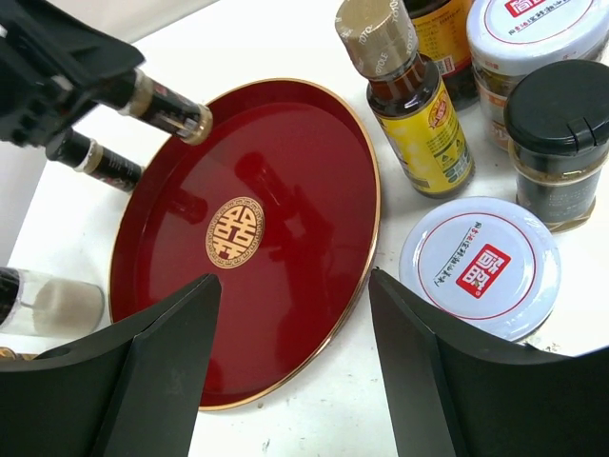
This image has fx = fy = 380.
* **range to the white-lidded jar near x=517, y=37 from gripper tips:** 0.152 m
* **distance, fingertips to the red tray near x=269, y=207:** 0.195 m
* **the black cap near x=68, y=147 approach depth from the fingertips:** 0.227 m
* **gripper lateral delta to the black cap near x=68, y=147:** left 0.233 m
